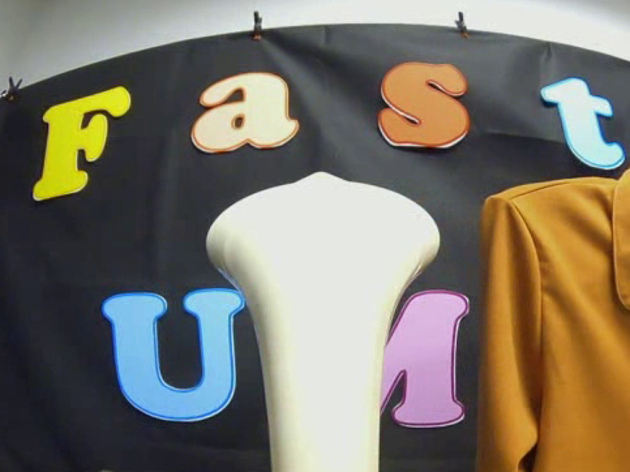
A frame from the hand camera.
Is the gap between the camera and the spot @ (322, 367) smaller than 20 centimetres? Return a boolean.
True

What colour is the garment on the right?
Mustard or orange-brown

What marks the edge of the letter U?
The letter U has a darker blue outline around its edge.

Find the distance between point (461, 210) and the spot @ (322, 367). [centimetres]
The distance separating point (461, 210) and the spot @ (322, 367) is roughly 79.6 centimetres.

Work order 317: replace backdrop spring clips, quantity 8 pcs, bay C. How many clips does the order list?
The work order lists 8 pieces.

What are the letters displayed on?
A black cloth backdrop

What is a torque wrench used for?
It tightens a nut or bolt to a set torque.

